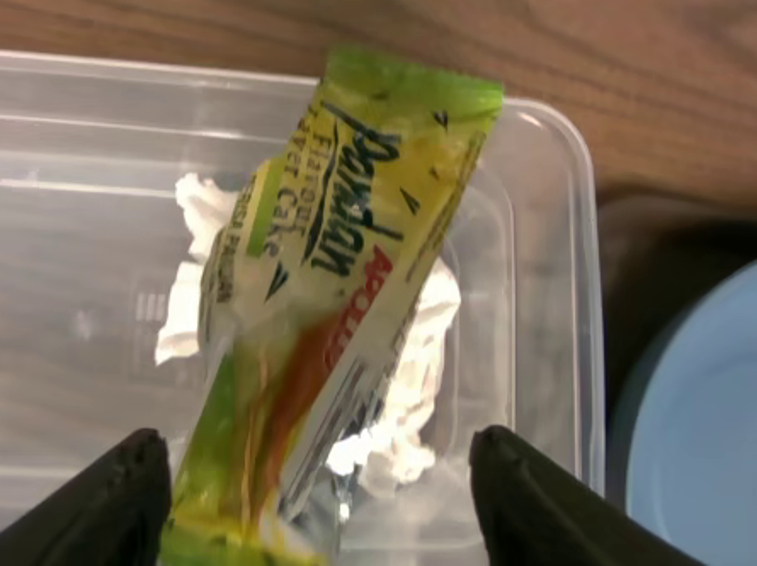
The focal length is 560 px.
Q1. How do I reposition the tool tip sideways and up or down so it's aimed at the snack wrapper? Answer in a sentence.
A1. You'd go 0.4 centimetres right and 2.0 centimetres up.

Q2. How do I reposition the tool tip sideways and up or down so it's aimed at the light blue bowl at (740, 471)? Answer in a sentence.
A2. You'd go 19.1 centimetres right and 12.0 centimetres down.

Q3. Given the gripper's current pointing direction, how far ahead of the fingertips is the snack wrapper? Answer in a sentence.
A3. It's 4.5 centimetres.

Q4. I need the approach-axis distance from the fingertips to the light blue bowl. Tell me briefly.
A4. Approx. 10.8 centimetres.

